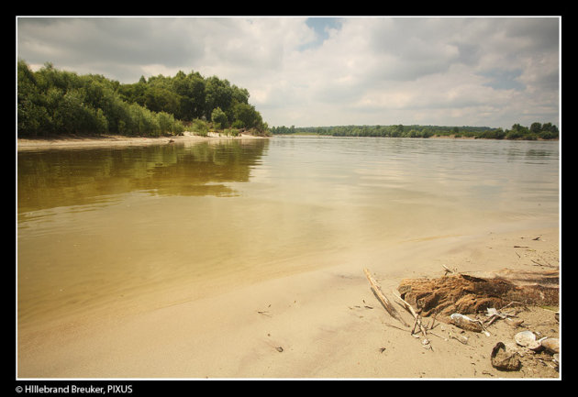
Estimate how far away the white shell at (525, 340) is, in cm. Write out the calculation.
Opposite edges: (513, 337), (540, 344)
True span ~ 27.3 cm
Span in the image = sqrt((540 - 513)**2 + (344 - 337)**2) = 28 px
Focal length ~ 260 px
Depth = focal length * true span / span in the image = 260 * 27.3 / 28 = 253.5 cm
